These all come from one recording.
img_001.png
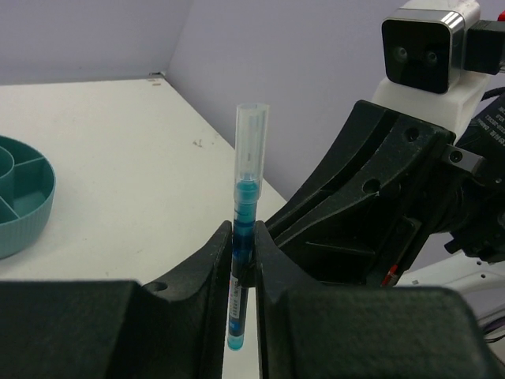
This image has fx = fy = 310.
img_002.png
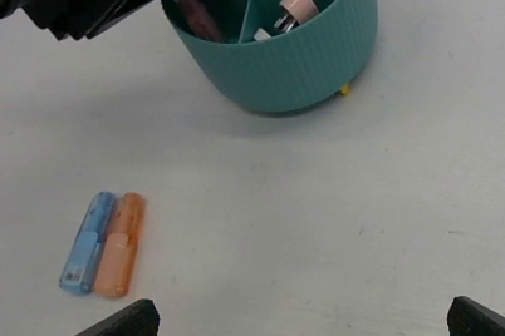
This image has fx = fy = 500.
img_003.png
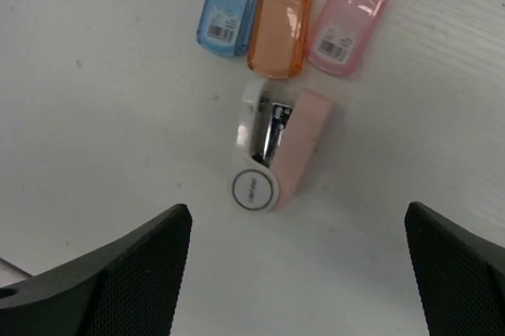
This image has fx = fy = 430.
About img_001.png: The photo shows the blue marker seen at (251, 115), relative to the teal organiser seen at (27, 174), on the right.
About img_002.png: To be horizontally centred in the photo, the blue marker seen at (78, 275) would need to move right.
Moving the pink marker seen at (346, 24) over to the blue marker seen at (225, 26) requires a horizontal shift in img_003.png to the left.
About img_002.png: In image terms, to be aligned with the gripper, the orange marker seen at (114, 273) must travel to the right.
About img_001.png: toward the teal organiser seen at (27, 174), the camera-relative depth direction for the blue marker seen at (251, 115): farther
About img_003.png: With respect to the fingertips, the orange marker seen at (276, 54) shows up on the left side of the frame.
